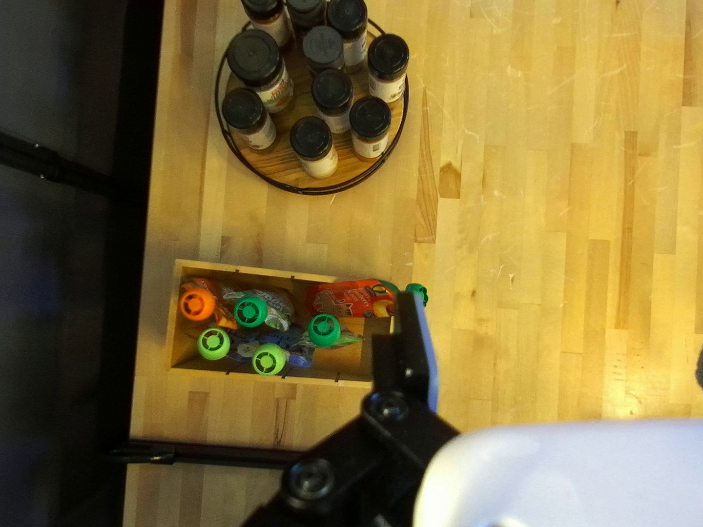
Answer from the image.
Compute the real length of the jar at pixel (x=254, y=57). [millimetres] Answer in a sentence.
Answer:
I'd put the jar at pixel (x=254, y=57) at 91 mm.
